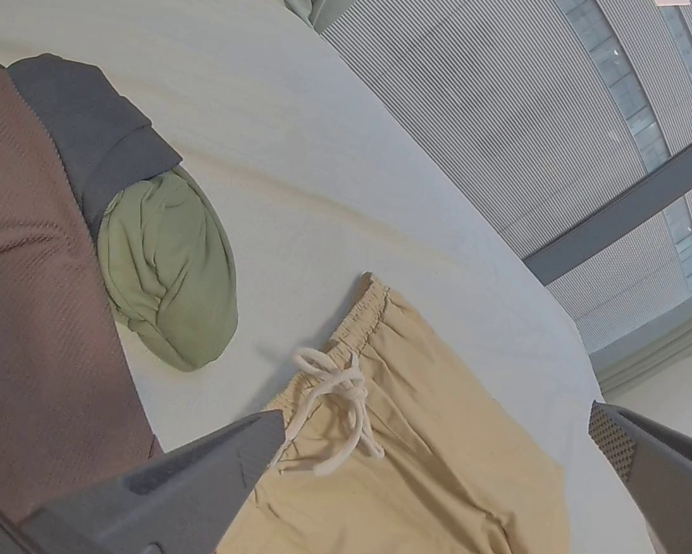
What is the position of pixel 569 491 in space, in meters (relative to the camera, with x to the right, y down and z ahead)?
(0.366, 0.396, 0.435)

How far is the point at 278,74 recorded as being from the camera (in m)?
0.502

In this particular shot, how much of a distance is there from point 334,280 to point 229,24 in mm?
485

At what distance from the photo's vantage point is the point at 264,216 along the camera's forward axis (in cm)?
32.7

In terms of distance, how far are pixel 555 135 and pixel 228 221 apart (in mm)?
1216

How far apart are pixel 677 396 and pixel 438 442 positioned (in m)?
2.087

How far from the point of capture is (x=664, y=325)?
1.170 m

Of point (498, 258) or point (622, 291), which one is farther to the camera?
point (622, 291)

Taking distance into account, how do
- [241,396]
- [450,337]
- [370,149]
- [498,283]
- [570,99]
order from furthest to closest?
[570,99], [498,283], [370,149], [450,337], [241,396]

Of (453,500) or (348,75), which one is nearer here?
(453,500)

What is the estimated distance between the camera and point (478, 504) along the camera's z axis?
24.2 cm

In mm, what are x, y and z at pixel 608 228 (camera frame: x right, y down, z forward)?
(1077, -188, 1068)

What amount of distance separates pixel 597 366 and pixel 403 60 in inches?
68.66

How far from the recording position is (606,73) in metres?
0.791

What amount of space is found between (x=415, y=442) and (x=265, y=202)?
0.265 metres

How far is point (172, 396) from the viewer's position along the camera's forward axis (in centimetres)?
19.9

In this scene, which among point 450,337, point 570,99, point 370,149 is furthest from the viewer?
point 570,99

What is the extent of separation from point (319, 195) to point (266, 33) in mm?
416

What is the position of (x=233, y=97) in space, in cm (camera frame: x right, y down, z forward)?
(-15.1, -21.9, 38.3)

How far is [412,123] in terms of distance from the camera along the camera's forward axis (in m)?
1.093

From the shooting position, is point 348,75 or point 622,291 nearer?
point 348,75

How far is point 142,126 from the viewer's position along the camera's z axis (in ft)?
0.732

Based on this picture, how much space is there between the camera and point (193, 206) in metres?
0.234
